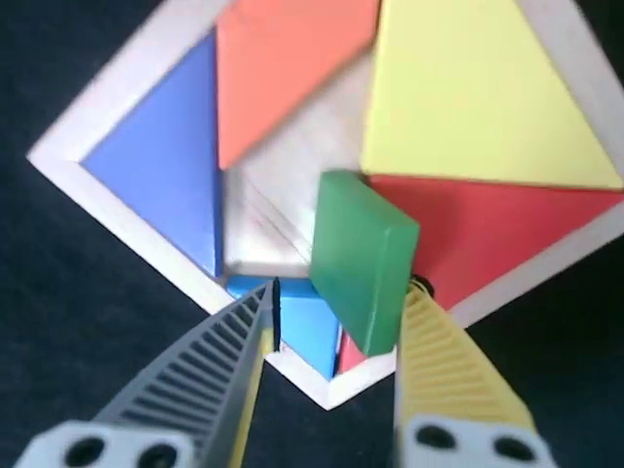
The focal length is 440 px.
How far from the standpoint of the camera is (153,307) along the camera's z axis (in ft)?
0.46

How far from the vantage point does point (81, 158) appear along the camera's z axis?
0.374ft

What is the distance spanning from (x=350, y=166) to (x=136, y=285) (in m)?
0.07

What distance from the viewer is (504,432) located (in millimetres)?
72

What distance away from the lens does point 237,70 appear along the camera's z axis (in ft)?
0.34

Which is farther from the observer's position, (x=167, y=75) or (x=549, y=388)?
(x=549, y=388)

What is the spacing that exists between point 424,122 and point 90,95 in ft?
0.27

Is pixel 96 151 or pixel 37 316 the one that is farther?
pixel 37 316

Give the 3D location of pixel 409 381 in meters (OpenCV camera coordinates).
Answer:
(0.021, 0.030, 0.087)

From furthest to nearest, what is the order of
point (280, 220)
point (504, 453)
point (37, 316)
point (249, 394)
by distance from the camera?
1. point (37, 316)
2. point (280, 220)
3. point (249, 394)
4. point (504, 453)

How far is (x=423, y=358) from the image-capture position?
0.305ft

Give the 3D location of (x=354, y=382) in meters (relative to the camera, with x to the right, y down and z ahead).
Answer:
(0.017, 0.051, 0.147)

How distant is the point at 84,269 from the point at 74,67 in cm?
5.9

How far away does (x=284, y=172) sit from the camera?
4.61 inches

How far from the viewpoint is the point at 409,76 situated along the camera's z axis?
4.09 inches

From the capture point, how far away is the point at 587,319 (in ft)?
0.46

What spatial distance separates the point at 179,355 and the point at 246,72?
6.5cm

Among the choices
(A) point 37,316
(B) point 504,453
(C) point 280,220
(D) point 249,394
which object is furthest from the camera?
(A) point 37,316

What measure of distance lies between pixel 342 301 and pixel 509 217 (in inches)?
2.02

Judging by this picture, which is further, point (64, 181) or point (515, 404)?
point (64, 181)

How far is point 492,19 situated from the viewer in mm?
98

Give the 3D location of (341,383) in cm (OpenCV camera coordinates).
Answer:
(1.3, 5.1, 14.7)

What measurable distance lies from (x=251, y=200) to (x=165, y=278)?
0.128 feet
